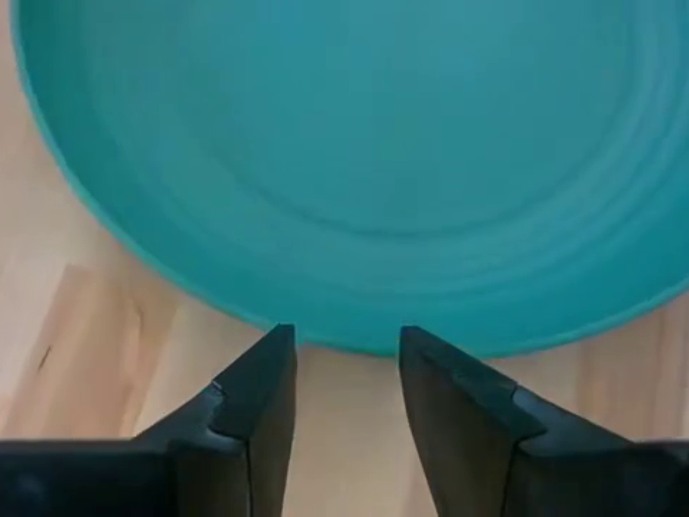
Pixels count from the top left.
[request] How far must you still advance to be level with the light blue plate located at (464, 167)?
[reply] I'd say 6.1 cm.
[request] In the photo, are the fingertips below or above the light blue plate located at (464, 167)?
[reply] The fingertips appear below the light blue plate located at (464, 167) in the photo.
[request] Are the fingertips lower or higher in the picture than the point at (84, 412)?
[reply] In the picture, the fingertips appear higher than the point at (84, 412).
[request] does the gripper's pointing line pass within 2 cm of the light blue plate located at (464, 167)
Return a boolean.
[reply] false
